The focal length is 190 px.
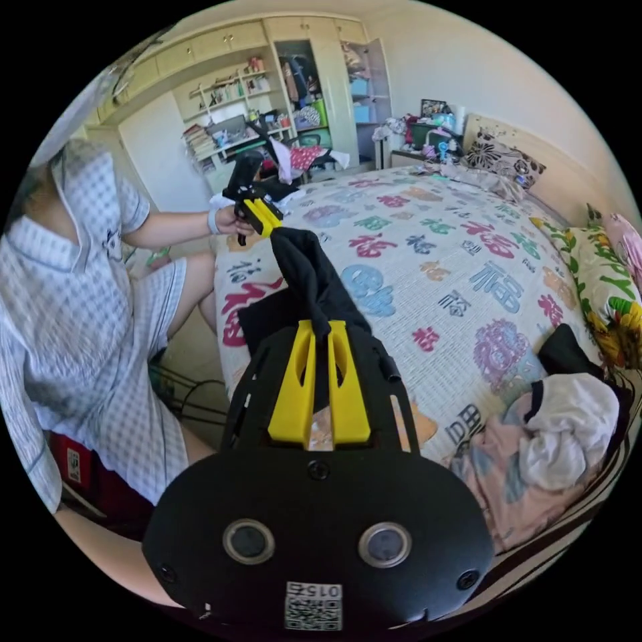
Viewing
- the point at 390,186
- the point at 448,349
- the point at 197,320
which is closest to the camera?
the point at 448,349

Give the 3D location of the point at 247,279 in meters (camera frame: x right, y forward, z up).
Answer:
(-0.196, 0.456, 0.123)

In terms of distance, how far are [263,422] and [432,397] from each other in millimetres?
267

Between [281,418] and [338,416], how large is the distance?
0.021m

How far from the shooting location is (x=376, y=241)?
17.86 inches

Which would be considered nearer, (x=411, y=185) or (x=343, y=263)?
(x=343, y=263)

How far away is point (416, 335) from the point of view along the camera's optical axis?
11.79 inches

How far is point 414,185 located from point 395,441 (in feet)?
3.569

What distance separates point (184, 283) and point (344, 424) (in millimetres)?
587

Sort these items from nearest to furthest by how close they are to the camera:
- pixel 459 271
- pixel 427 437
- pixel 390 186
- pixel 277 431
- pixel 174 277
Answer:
pixel 277 431 → pixel 427 437 → pixel 459 271 → pixel 174 277 → pixel 390 186

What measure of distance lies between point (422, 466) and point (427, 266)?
43.8 cm

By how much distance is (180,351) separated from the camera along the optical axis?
102.1 centimetres

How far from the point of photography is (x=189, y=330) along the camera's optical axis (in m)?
1.107

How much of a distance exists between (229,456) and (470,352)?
0.357 meters

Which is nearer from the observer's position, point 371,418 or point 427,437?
point 371,418

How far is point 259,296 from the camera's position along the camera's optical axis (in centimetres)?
41.4

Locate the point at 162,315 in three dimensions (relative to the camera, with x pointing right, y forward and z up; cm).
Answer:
(-42.9, 39.3, 2.8)

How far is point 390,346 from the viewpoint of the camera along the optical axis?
298 mm

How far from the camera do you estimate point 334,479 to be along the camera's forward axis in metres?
0.042

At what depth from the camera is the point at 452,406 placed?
22.6cm

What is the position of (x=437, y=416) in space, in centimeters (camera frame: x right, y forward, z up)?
(16.7, 22.3, -13.2)

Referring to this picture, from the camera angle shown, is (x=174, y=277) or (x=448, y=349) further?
(x=174, y=277)

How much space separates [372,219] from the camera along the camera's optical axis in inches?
20.97
